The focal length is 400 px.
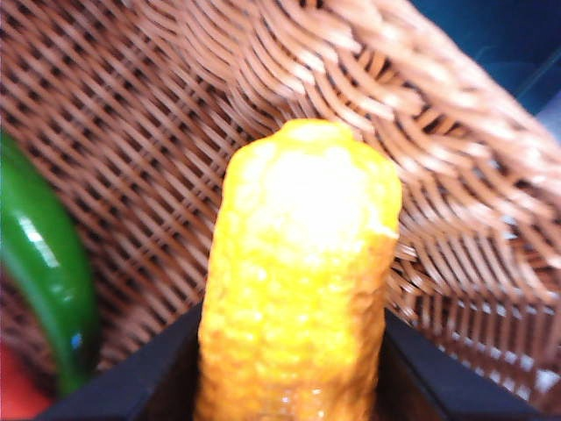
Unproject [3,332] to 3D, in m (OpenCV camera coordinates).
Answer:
(-0.094, 0.040, 0.132)

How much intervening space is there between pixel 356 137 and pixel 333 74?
1.9 cm

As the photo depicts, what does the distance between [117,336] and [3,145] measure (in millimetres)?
72

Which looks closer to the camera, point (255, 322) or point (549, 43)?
point (255, 322)

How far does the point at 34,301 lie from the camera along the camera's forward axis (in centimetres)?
11.7

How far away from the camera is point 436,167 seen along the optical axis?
106 mm

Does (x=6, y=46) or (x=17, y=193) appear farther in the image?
(x=6, y=46)

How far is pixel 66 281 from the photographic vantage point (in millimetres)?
119

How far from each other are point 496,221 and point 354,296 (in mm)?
56

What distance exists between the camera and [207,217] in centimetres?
14.1

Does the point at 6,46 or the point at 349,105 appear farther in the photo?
the point at 6,46

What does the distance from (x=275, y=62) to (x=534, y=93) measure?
0.106 m

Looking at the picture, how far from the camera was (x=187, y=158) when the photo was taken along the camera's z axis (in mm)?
141

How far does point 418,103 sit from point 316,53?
29mm

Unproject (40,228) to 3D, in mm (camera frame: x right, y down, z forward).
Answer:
(-71, 5, 115)

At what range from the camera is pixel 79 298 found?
0.400ft

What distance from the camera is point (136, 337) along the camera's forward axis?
0.142 meters

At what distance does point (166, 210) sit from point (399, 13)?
0.096 m

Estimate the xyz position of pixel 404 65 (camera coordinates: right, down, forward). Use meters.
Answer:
(0.027, -0.033, 0.091)

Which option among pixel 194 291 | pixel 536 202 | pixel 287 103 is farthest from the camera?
pixel 194 291

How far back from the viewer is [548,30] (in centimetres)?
15.4

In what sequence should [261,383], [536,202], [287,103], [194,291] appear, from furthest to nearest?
[194,291] → [287,103] → [536,202] → [261,383]

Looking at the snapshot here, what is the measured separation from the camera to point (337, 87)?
0.107 m
